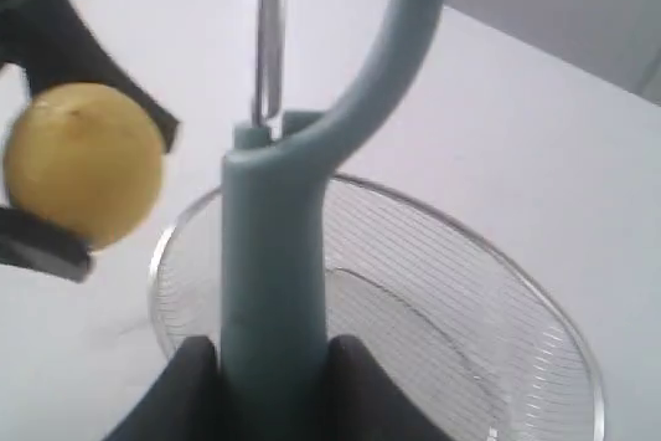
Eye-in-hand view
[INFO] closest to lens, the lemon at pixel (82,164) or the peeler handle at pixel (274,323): peeler handle
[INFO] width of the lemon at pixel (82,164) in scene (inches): 2
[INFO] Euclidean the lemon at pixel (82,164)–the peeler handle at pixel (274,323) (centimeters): 13
